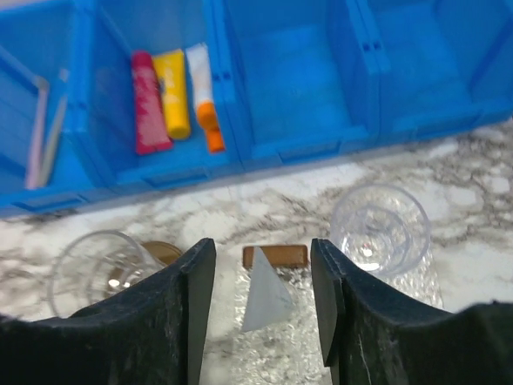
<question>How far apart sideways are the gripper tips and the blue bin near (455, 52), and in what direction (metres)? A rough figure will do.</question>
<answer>0.24 metres right</answer>
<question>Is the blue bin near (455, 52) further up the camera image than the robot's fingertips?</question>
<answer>yes</answer>
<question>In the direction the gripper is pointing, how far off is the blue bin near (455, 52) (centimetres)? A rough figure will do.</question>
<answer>34 centimetres</answer>
